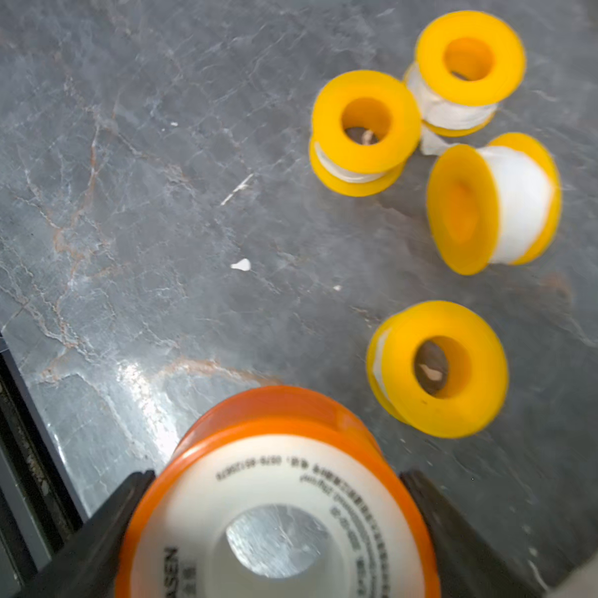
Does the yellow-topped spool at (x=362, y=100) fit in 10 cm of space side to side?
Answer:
Yes.
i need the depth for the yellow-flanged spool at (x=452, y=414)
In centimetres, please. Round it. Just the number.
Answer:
15
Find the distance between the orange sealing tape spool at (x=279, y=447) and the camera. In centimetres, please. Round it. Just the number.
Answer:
7
